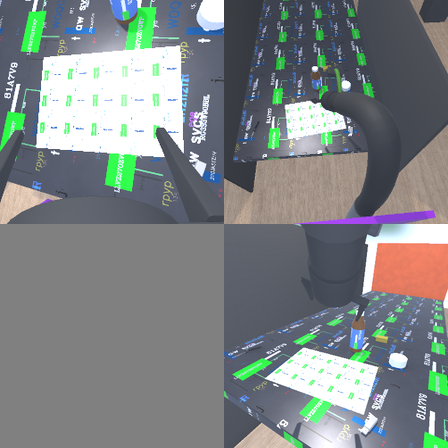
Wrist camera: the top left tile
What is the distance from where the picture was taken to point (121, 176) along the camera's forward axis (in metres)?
0.36

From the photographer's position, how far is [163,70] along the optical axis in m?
0.37

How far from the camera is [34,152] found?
1.316 feet

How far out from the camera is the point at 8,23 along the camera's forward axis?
0.46 meters

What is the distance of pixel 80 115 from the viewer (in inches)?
15.41

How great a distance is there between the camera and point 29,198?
1.08 metres

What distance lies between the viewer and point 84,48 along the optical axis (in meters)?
0.41

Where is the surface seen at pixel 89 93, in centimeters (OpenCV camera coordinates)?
(-4.9, -4.0, 39.3)

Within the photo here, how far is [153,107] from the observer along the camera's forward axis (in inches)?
14.48

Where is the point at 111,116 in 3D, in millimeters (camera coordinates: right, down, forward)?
(-4, 8, 380)

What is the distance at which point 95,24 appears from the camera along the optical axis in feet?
1.34
